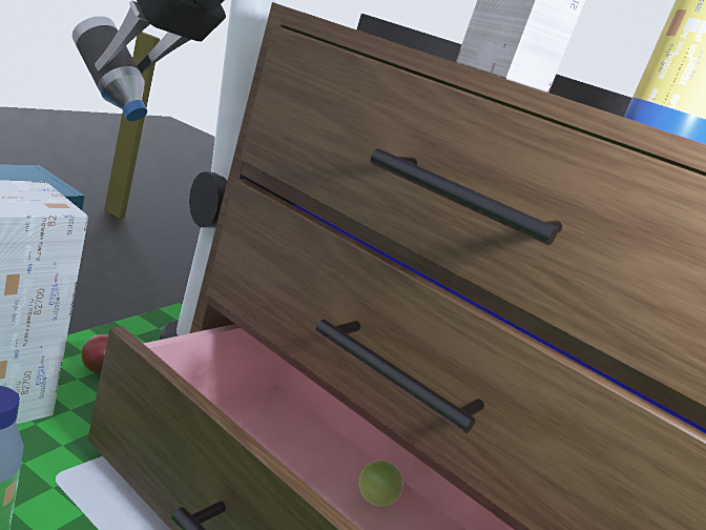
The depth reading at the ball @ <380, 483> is 22.4 inches.
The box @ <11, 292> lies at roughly 20.0 inches from the camera.
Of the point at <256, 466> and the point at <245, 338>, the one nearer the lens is the point at <256, 466>.
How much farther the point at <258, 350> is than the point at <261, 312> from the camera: 4.9 inches.
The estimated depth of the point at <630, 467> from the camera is 14.8 inches.
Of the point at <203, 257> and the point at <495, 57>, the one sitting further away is the point at <203, 257>.
